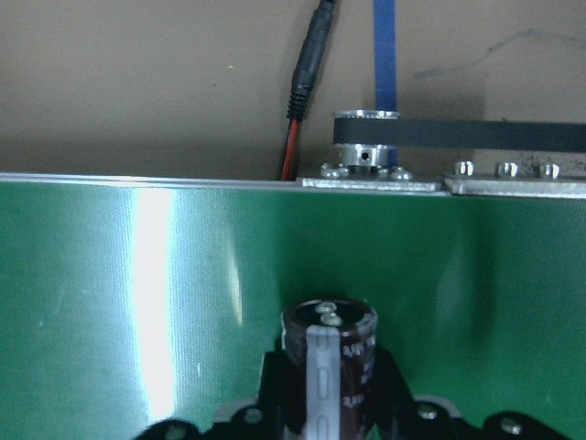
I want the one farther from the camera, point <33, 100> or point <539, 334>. point <33, 100>
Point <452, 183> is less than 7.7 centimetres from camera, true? no
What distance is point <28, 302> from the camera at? 16.5 centimetres
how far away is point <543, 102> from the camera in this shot 21.8 centimetres
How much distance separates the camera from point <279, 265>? 16.1 centimetres
